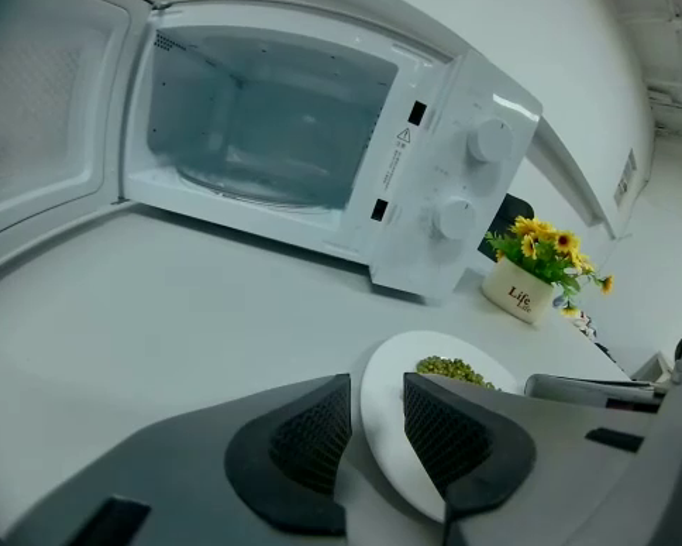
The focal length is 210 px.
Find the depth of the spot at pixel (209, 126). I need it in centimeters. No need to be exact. 34cm
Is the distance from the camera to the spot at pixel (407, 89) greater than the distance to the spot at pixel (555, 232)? no
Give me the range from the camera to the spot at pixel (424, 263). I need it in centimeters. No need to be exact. 20cm
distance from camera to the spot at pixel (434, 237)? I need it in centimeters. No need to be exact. 19cm
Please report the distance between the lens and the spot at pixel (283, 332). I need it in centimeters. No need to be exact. 16cm
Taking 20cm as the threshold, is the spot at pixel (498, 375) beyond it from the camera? no
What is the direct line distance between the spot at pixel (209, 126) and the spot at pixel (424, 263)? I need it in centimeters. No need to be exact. 46cm
